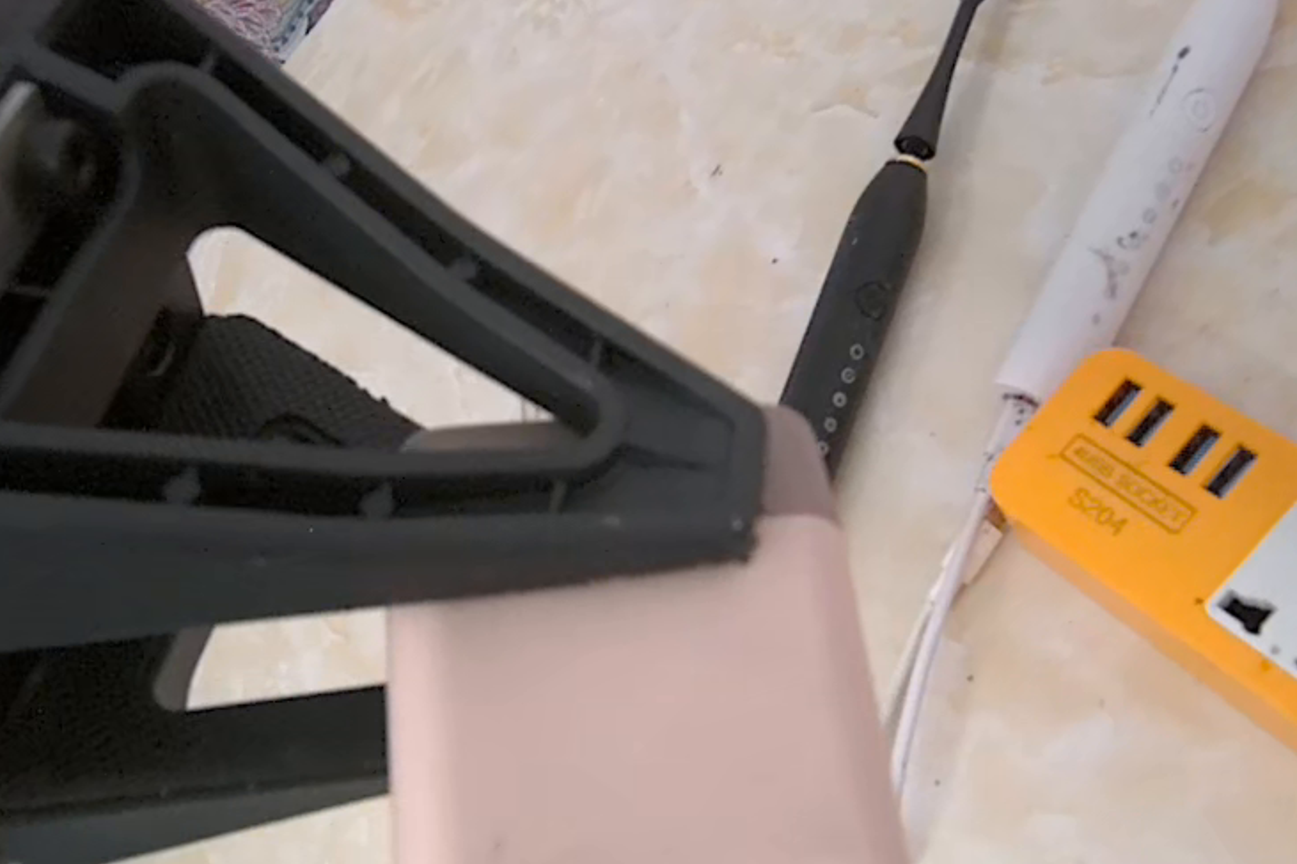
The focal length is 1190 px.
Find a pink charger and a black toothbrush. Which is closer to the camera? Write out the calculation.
Pink charger: pixel (641, 808), depth ≈ 9.3 cm
Black toothbrush: pixel (879, 245), depth ≈ 36.3 cm
Compare the depths: 9.3 < 36.3
Closer: pink charger
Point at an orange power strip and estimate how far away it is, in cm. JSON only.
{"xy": [1163, 497], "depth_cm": 28.2}
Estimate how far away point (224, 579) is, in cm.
9.1
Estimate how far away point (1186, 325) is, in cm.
32.2
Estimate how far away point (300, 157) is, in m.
0.111
